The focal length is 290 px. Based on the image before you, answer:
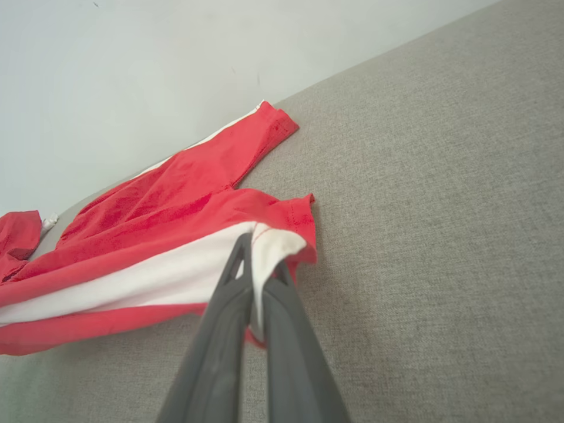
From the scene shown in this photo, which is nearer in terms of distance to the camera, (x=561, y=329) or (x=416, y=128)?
(x=561, y=329)

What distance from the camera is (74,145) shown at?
2.383ft

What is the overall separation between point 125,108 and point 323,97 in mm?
507

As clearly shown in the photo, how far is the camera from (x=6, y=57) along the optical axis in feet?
1.943

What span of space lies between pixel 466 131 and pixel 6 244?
730 mm

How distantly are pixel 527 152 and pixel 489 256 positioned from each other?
0.243ft

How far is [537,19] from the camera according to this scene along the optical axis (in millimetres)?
265

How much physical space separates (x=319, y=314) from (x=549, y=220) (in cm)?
12.3

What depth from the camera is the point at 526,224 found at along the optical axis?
147 millimetres

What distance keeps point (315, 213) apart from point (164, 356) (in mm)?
150

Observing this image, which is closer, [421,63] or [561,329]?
[561,329]

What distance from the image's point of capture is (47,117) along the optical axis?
0.680 m

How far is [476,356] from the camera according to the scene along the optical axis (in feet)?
0.400

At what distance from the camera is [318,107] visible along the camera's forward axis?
1.093ft

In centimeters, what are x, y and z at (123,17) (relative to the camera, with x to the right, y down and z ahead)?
(-28.9, -35.3, 52.9)

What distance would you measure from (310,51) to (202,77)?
0.214 meters

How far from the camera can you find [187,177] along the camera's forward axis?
34.5 cm

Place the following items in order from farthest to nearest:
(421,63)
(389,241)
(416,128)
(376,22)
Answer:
(376,22), (421,63), (416,128), (389,241)

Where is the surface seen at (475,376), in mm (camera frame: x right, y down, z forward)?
(81, 69, 118)

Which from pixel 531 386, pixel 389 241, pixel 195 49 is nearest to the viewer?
pixel 531 386

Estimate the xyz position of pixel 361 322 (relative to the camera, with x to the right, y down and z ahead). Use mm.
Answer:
(42, 59, 152)

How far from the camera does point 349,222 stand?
0.196 metres
